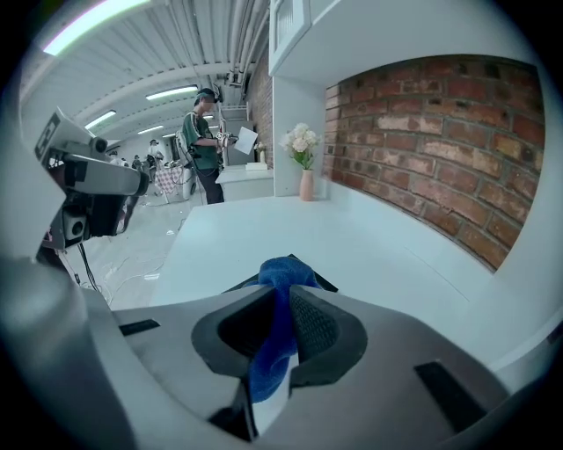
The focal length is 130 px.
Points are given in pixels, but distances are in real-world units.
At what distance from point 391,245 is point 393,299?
0.17 meters

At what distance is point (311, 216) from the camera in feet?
1.44

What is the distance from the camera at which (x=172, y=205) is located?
8.500ft

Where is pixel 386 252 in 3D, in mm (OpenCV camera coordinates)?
(256, 76, 277)

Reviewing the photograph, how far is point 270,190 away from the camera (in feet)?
3.78

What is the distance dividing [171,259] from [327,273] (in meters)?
0.34

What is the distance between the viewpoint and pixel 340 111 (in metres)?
0.47

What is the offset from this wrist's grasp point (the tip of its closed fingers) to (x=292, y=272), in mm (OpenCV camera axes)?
(16, -9, 5)

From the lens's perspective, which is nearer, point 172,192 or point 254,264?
point 254,264

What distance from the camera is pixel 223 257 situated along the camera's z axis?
27.1 centimetres

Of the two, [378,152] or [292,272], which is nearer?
[292,272]

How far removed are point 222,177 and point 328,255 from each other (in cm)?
119.8

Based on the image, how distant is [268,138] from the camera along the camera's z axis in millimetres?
1559

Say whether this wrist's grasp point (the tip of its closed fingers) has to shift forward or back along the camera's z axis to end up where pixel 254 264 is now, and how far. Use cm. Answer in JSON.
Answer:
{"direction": "forward", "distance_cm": 15.2}

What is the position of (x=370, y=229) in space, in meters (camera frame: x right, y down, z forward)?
(0.272, 0.024, 0.370)

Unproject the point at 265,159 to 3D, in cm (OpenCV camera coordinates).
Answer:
(-25.4, -92.2, 186.5)

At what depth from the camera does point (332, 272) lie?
237mm

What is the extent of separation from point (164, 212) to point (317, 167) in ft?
10.20

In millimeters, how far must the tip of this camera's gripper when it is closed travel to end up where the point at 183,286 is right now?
207

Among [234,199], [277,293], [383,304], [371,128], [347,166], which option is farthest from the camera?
[234,199]

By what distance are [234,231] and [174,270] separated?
0.577 feet

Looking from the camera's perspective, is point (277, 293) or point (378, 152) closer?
point (277, 293)

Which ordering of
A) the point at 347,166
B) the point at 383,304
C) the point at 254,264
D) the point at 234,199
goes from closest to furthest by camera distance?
the point at 383,304 → the point at 254,264 → the point at 347,166 → the point at 234,199

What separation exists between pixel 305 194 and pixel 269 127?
4.641 ft

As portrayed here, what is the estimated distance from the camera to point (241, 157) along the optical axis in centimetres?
229.0

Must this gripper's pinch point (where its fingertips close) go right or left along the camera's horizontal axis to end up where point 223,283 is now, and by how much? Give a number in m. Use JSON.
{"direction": "left", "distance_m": 0.099}

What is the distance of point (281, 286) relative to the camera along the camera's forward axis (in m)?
0.10
